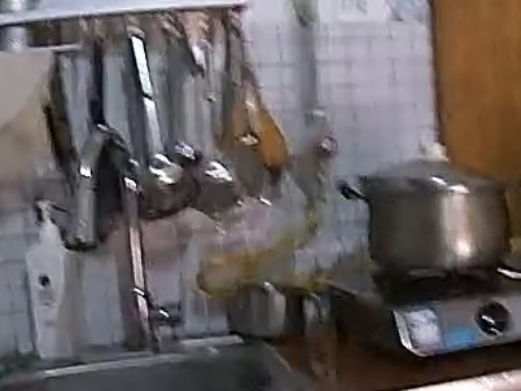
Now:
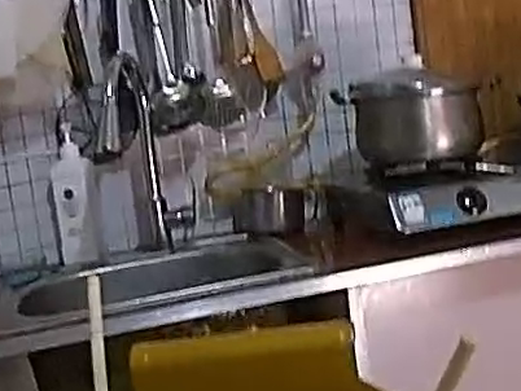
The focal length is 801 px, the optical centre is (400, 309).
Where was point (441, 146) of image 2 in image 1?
[461, 253]
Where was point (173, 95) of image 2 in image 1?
[163, 176]
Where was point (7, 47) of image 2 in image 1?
out of view
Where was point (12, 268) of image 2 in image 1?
out of view
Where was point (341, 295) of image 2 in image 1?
out of view
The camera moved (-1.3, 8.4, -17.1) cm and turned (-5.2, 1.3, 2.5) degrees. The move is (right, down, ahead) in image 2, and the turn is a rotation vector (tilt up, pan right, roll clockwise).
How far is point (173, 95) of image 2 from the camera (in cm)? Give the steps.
Same point in image 1: (163, 176)
Lens distortion: too large to triangulate
Depth by eye ≈ 146.8 cm
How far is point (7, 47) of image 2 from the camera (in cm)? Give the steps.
Same point in image 1: out of view, so can't triangulate
Depth by eye ≈ 127.6 cm
